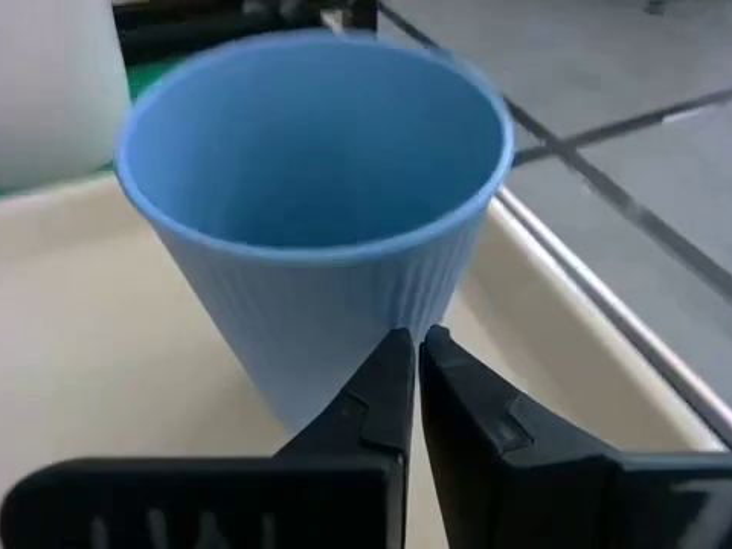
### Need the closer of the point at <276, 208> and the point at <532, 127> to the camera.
The point at <276, 208>.

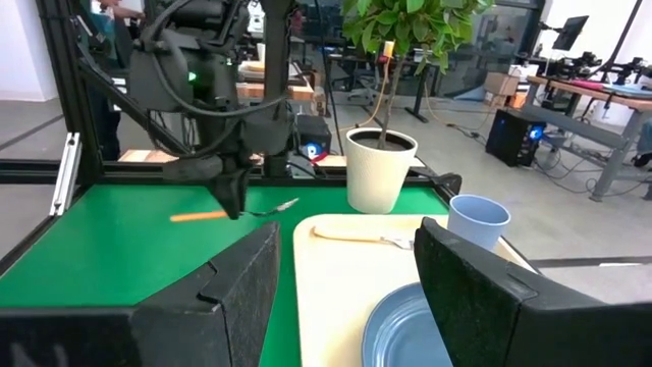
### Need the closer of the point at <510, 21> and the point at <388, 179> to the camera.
The point at <388, 179>.

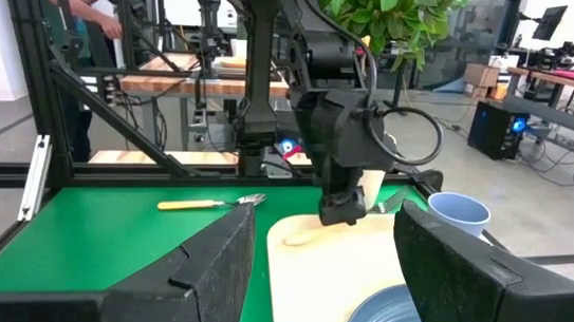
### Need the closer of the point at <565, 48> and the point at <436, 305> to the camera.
The point at <436, 305>.

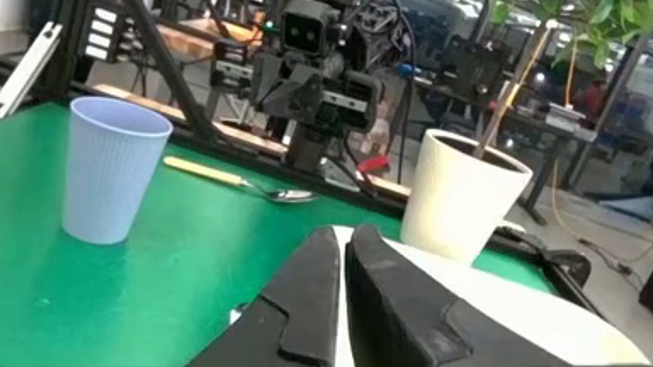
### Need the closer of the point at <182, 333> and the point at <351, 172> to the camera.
The point at <182, 333>.

